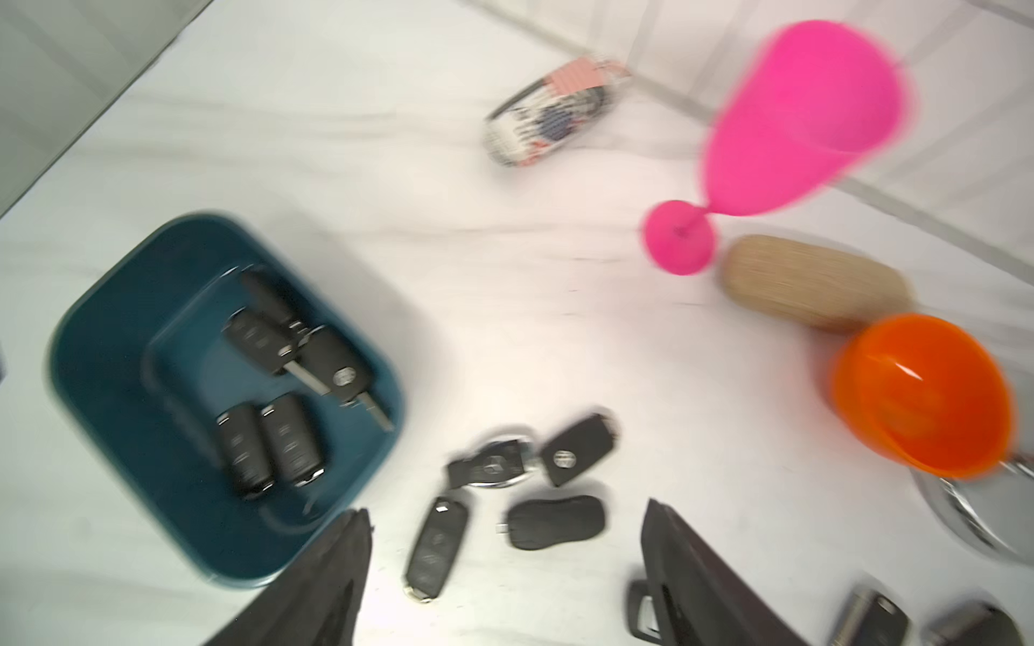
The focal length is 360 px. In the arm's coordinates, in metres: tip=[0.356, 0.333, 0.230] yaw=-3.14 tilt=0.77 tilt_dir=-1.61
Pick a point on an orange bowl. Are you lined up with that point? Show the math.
Orange bowl: at (921, 391)
Going straight down, the gripper lands at: (494, 474)
Gap right in the image ~ 0.362 m
Gap up in the image ~ 0.065 m
Image right, in the arm's axes = (cos(yaw), sin(yaw)) = (cos(-3.14), sin(-3.14)) = (-1.000, -0.002)
Image up, in the arm's axes = (-sin(yaw), cos(yaw)) = (0.002, -1.000)
Move = gap right * image right + gap up * image up = 0.362 * (-1.000, -0.002) + 0.065 * (0.002, -1.000) = (-0.362, -0.066) m
Goal = tip + move = (0.356, 0.333) + (-0.362, -0.066) = (-0.006, 0.267) m
Distance to move = sqrt((-0.362)**2 + (-0.066)**2) = 0.368 m
Lined up (within 0.02 m)? 0.368 >= 0.02, so no
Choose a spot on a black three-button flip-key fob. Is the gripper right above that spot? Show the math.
Black three-button flip-key fob: at (579, 447)
Going straight down, the gripper lands at: (494, 474)
Gap right in the image ~ 0.070 m
Gap up in the image ~ 0.019 m
Image right, in the arm's axes = (cos(yaw), sin(yaw)) = (cos(-3.14), sin(-3.14)) = (-1.000, -0.002)
Image up, in the arm's axes = (-sin(yaw), cos(yaw)) = (0.002, -1.000)
Move = gap right * image right + gap up * image up = 0.070 * (-1.000, -0.002) + 0.019 * (0.002, -1.000) = (-0.070, -0.019) m
Goal = tip + move = (0.356, 0.333) + (-0.070, -0.019) = (0.286, 0.314) m
Distance to move = sqrt((-0.070)**2 + (-0.019)**2) = 0.073 m
Lined up (within 0.02 m)? 0.073 >= 0.02, so no
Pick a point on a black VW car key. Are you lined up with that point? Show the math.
Black VW car key: at (296, 451)
Going straight down, the gripper lands at: (494, 474)
Gap right in the image ~ -0.154 m
Gap up in the image ~ 0.013 m
Image right, in the arm's axes = (cos(yaw), sin(yaw)) = (cos(-3.14), sin(-3.14)) = (-1.000, -0.002)
Image up, in the arm's axes = (-sin(yaw), cos(yaw)) = (0.002, -1.000)
Move = gap right * image right + gap up * image up = -0.154 * (-1.000, -0.002) + 0.013 * (0.002, -1.000) = (0.154, -0.013) m
Goal = tip + move = (0.356, 0.333) + (0.154, -0.013) = (0.510, 0.320) m
Distance to move = sqrt(0.154**2 + (-0.013)**2) = 0.155 m
Lined up (within 0.02 m)? 0.155 >= 0.02, so no
